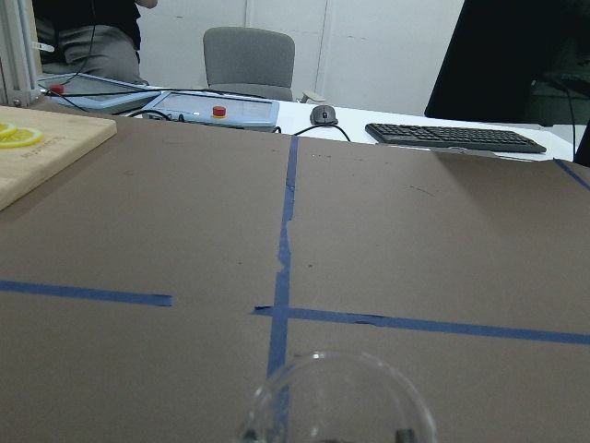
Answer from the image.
Relative to the camera, is the spot at x=263, y=162 farther off than the spot at x=425, y=371? Answer: yes
I'm wondering how far the spot at x=85, y=299 is from the spot at x=263, y=162. Answer: It's about 292 millimeters.
Looking at this photo, what's the depth of the spot at x=296, y=118? Answer: It's roughly 1120 millimeters from the lens.
Which of the spot at x=95, y=27 and the spot at x=147, y=302 is at the greater distance from the camera? Answer: It would be the spot at x=95, y=27.
Range to the spot at x=4, y=16? Answer: The depth is 536 millimeters.
Checking: how far is the spot at x=85, y=299 from my camera right now? Answer: Looks like 271 millimeters.
